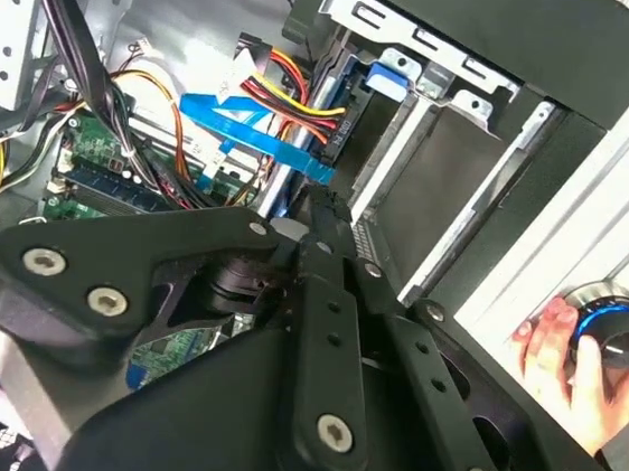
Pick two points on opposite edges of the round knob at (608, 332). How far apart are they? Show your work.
True size ≈ 7.7 cm
Opposite edges: (598, 281), (615, 368)
Size in the image = √((615 − 598)² + (368 − 281)²) = 89 px
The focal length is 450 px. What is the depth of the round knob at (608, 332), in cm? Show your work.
Distance = focal length × true size / size in the image = 450 × 7.7 / 89 = 38.9 cm
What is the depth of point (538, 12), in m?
0.15
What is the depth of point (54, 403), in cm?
6.1
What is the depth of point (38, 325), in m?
0.06
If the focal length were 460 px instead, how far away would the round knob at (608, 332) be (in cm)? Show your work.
Distance = focal length × true size / size in the image = 460 × 7.7 / 89 = 39.8 cm
